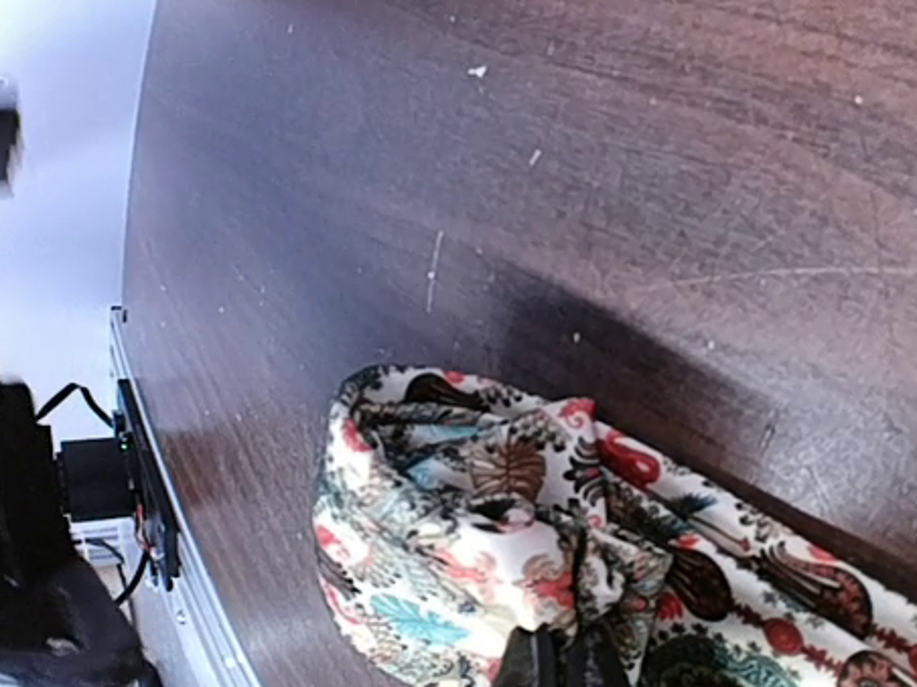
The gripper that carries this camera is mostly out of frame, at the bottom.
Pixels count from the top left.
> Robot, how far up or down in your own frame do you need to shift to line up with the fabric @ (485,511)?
up: 25 millimetres
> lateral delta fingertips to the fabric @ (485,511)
left: 10 millimetres
